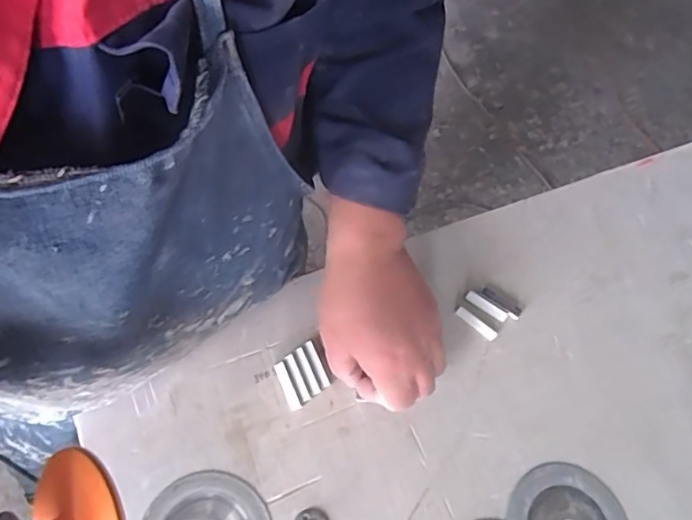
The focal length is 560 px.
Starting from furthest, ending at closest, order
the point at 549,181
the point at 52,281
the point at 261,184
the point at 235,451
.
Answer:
the point at 549,181
the point at 235,451
the point at 261,184
the point at 52,281

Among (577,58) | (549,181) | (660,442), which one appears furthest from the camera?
(577,58)

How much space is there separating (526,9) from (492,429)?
1914 mm

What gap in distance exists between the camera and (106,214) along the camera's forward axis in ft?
0.69

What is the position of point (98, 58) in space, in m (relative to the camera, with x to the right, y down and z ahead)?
(-0.087, -0.070, 0.188)

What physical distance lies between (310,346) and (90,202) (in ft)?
0.96

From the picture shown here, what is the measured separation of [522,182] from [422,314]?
1369 millimetres

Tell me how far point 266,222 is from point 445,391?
0.23 metres

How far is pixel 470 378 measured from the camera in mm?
487

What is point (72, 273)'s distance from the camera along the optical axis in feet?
0.76

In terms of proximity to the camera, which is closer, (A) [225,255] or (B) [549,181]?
(A) [225,255]

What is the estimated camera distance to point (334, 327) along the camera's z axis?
0.40 metres

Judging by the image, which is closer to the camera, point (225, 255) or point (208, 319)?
point (225, 255)

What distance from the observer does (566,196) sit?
57.2 cm

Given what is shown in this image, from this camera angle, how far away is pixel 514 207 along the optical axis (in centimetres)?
56.3

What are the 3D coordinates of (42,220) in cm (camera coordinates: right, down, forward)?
(-11.5, -1.5, 20.6)

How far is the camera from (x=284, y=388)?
46.0cm

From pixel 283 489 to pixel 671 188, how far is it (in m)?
0.48

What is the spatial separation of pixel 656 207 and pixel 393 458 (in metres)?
0.37

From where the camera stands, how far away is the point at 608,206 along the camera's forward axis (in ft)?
1.88

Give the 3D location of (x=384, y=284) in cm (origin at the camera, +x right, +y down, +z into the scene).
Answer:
(2.6, 1.7, 39.9)

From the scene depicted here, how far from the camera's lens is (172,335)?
353 millimetres
